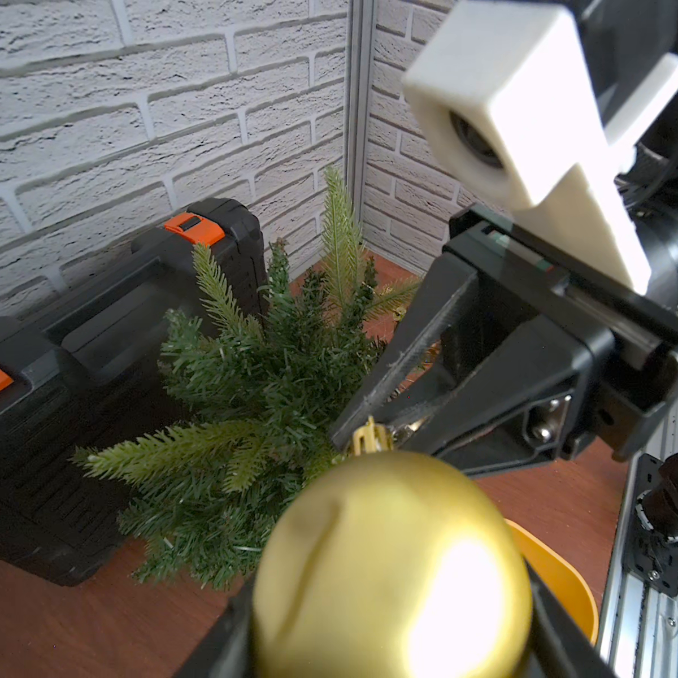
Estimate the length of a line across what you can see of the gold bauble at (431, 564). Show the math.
Physical span ≈ 5.3 cm
Opposite edges: (260, 564), (524, 564)
Span in the image = 524 − 260 = 264 px
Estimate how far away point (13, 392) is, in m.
0.279
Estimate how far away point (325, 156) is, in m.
0.796
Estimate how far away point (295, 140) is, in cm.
70.7
